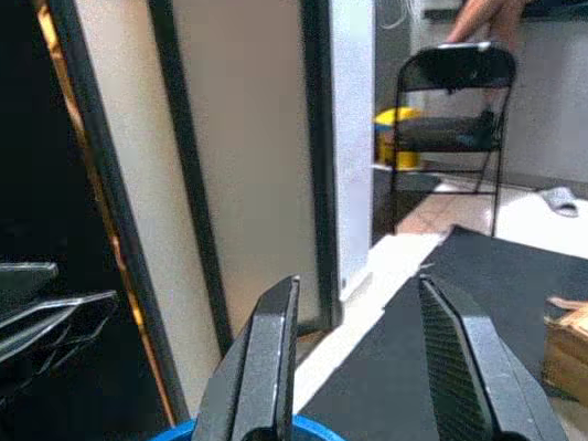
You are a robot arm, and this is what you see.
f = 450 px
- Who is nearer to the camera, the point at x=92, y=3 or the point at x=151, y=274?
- the point at x=92, y=3
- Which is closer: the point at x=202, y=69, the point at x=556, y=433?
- the point at x=556, y=433
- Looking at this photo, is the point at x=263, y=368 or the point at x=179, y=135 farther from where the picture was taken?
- the point at x=179, y=135
